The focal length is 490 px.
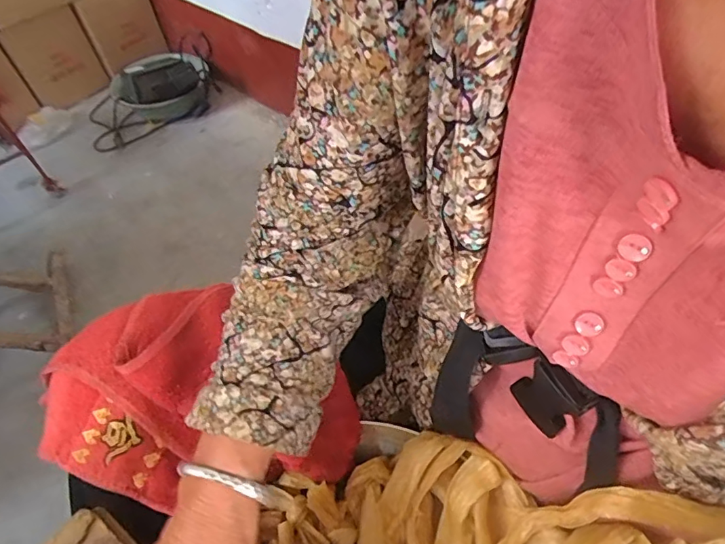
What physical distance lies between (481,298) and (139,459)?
1.006 ft

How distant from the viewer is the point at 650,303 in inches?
8.78

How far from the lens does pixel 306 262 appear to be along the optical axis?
335 millimetres

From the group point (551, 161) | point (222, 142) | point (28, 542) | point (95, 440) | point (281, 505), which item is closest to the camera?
point (551, 161)

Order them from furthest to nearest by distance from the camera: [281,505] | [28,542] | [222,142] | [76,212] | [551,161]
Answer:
[222,142], [76,212], [28,542], [281,505], [551,161]

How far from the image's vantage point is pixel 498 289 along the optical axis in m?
0.249

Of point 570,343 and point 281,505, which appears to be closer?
point 570,343

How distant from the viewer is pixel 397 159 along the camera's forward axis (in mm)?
300

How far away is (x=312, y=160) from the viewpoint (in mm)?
299

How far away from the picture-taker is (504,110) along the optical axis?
0.200 m

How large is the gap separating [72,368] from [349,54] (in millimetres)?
328

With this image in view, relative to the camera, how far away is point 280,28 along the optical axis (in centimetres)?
118.9

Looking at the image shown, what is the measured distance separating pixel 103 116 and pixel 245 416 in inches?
55.39

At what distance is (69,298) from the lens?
0.953 meters

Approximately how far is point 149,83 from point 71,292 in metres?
0.717

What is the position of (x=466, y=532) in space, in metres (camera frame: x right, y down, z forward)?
(0.077, 0.193, 0.363)

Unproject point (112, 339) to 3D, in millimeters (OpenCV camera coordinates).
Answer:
(-206, 56, 405)

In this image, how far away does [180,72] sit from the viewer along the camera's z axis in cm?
135.3

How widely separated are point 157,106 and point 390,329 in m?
1.184

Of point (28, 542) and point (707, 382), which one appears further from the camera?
point (28, 542)

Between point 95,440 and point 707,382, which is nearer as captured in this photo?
point 707,382

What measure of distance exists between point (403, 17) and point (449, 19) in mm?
23

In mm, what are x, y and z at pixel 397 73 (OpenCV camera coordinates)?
(17, -95, 234)
